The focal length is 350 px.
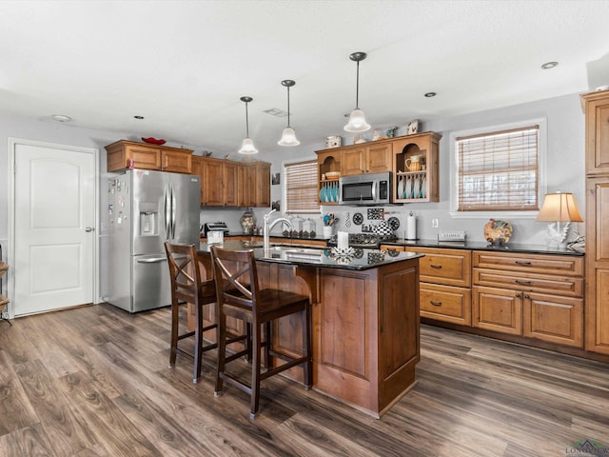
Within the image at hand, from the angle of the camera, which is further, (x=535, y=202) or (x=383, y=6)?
(x=535, y=202)

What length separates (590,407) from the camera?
7.32 ft

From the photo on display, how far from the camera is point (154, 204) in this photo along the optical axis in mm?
4656

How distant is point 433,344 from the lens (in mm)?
3369

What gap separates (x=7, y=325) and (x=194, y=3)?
4184mm

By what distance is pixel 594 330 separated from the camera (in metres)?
2.92

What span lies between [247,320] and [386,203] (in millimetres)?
2969

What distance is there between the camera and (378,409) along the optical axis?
2137 millimetres

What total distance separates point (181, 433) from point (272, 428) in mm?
515

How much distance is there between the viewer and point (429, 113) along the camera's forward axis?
165 inches

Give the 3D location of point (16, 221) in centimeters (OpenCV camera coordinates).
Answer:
(-354, -9, 430)

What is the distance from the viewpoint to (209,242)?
351cm

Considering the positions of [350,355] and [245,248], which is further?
[245,248]

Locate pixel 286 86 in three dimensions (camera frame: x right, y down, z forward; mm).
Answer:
(-168, -1359, 3340)

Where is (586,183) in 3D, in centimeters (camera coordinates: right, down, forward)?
(238, -38, 294)

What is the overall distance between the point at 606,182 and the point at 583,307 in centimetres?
107

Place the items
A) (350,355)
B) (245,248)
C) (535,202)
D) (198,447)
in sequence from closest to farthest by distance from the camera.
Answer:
1. (198,447)
2. (350,355)
3. (245,248)
4. (535,202)

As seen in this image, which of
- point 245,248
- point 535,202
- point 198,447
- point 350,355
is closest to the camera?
point 198,447

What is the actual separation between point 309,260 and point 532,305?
2.31 metres

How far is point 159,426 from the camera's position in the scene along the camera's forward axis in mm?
2055

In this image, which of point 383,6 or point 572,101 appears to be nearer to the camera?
point 383,6

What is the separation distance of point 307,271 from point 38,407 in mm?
1963

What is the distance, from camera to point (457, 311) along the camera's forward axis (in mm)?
3674
